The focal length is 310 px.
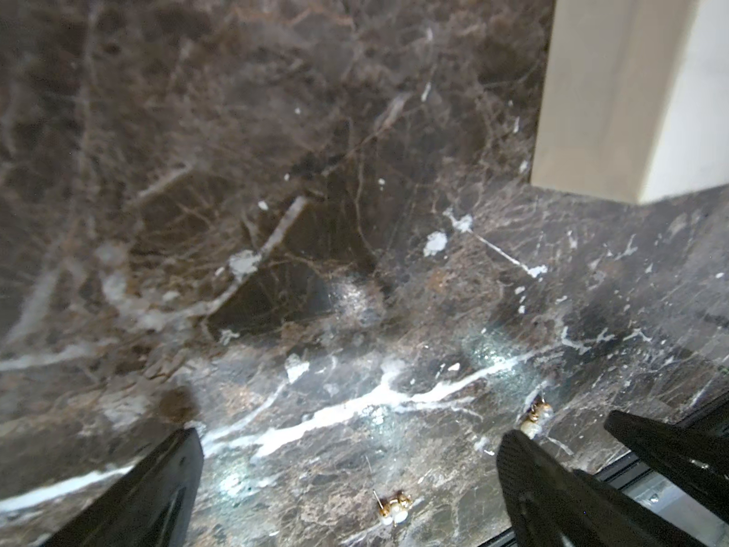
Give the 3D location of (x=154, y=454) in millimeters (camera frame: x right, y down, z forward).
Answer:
(-56, 45, 78)

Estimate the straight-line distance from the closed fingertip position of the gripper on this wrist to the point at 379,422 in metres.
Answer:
0.039

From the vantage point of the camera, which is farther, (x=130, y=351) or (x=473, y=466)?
(x=473, y=466)

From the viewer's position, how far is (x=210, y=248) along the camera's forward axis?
0.080 meters

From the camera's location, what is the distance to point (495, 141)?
0.341ft

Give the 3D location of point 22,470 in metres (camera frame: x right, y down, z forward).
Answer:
(-0.097, 0.052, 0.080)

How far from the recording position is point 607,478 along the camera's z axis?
26.0 centimetres

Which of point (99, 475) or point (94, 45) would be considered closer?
point (94, 45)

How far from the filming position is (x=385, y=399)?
0.127 metres

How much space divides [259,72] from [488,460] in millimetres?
203

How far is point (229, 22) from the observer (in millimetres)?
66

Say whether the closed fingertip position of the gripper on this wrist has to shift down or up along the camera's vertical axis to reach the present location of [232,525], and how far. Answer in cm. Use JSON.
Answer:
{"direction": "down", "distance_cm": 4.4}

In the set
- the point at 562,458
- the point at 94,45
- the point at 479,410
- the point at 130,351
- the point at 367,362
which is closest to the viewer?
the point at 94,45

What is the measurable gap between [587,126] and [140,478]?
0.148 metres

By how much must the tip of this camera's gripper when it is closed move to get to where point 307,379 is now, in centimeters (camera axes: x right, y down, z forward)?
(-1.5, -1.5, 1.3)

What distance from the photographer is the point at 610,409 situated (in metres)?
0.216

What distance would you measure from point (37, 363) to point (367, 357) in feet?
0.312

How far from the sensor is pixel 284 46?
0.235 feet

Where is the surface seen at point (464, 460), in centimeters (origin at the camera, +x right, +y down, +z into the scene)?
(5.4, 9.4, 16.8)

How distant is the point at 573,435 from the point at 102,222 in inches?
10.54

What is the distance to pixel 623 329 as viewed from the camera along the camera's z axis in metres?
0.184

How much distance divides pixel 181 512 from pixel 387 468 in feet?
0.299

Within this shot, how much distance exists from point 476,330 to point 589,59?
9.2cm

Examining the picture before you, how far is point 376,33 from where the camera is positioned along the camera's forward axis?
7.9cm

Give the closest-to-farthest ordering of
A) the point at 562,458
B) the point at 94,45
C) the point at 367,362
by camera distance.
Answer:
the point at 94,45, the point at 367,362, the point at 562,458

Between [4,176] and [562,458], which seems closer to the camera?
[4,176]

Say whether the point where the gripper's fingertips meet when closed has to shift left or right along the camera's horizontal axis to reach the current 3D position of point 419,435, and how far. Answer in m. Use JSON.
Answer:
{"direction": "right", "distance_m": 0.031}
